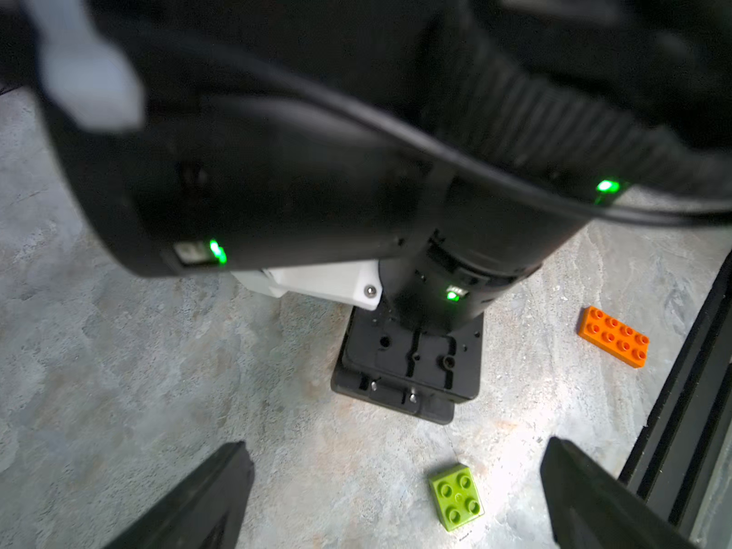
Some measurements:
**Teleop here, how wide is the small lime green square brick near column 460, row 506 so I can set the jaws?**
Approx. 34 mm

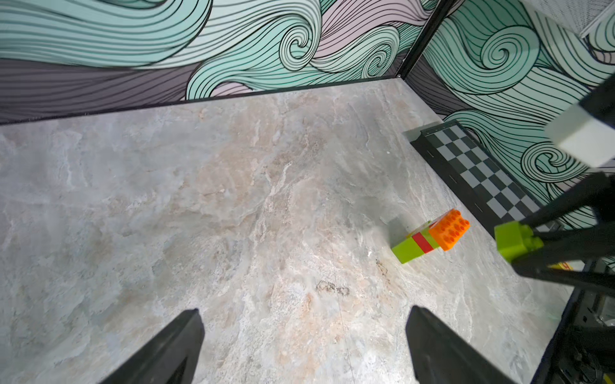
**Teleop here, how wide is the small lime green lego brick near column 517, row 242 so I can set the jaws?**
Approx. 35 mm

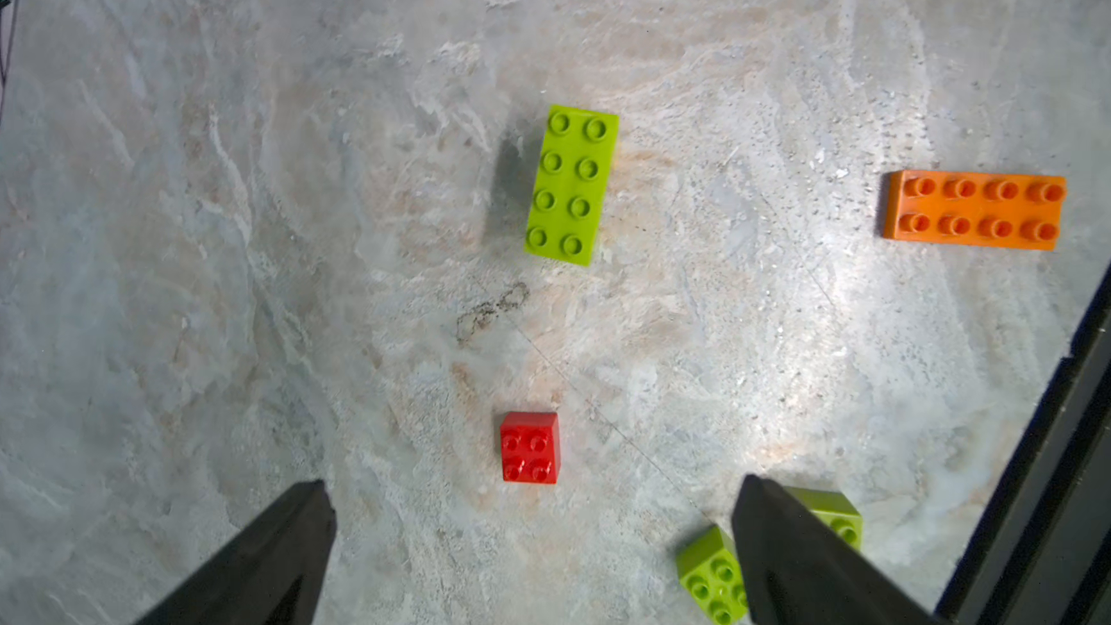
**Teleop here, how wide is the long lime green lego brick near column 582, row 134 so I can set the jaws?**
Approx. 32 mm

